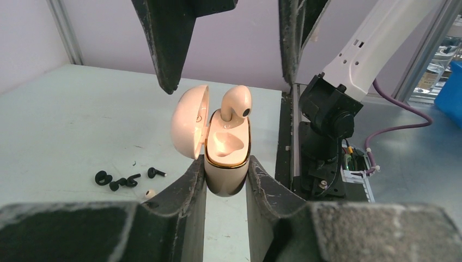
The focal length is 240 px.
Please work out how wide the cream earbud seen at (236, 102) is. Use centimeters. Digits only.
1.6
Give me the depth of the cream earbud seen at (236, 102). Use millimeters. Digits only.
125
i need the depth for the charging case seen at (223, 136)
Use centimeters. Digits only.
12.1
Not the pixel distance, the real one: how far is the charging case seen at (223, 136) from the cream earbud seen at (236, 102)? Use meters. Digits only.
0.020
